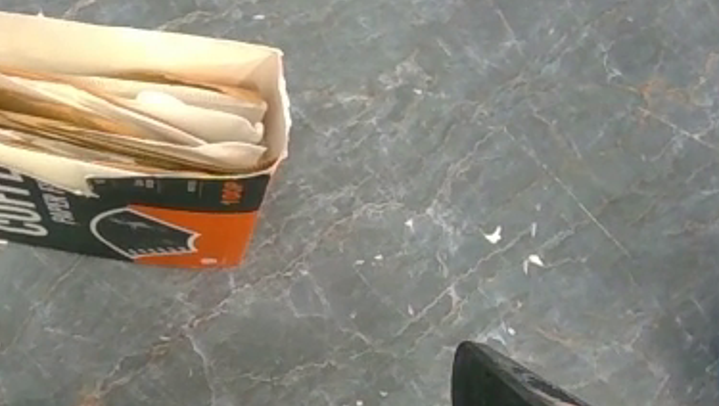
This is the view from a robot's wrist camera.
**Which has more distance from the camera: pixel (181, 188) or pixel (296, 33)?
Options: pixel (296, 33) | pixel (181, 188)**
pixel (296, 33)

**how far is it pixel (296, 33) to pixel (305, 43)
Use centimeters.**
0.8 cm.

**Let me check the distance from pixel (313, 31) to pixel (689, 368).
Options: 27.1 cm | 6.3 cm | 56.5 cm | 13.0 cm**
27.1 cm

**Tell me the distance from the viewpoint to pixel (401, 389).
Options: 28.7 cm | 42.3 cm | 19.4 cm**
42.3 cm

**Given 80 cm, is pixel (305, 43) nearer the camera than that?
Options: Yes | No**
Yes

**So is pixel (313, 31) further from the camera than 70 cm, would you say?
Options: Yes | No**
No

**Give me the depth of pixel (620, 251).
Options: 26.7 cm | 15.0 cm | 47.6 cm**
47.6 cm

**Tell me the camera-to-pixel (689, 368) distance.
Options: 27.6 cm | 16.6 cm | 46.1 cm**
46.1 cm

